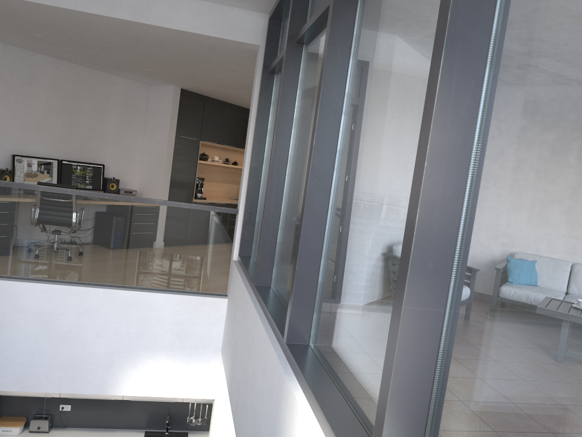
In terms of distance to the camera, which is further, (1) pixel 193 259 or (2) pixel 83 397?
(2) pixel 83 397

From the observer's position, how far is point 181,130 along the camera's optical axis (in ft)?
28.0

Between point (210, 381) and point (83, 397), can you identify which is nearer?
point (210, 381)

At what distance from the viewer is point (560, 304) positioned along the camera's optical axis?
954 millimetres

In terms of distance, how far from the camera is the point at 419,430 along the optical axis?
1.37m

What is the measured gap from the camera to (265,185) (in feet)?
15.2

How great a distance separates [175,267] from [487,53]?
165 inches

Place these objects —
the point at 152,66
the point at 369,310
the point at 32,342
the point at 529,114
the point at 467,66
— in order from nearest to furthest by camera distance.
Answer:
the point at 529,114 < the point at 467,66 < the point at 369,310 < the point at 32,342 < the point at 152,66

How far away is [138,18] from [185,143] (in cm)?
412

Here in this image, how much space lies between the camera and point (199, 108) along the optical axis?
8.81 metres

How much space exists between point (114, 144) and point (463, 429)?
789 cm

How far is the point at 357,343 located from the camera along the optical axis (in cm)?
194

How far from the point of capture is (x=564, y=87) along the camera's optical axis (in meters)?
1.01

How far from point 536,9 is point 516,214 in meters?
0.46

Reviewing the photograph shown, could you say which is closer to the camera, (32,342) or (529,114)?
(529,114)

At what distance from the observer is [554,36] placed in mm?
1055

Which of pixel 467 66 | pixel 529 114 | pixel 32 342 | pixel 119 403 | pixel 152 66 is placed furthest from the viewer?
pixel 119 403

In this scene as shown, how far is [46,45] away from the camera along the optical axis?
6298 mm

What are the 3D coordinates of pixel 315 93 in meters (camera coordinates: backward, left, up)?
(-3.11, -0.15, 0.77)

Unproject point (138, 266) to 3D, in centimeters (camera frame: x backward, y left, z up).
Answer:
(-494, 150, -47)

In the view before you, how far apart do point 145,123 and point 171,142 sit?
0.66m

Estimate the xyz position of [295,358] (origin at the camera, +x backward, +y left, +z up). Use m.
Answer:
(-2.37, -0.02, -0.66)

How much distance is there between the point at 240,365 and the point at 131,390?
1859mm
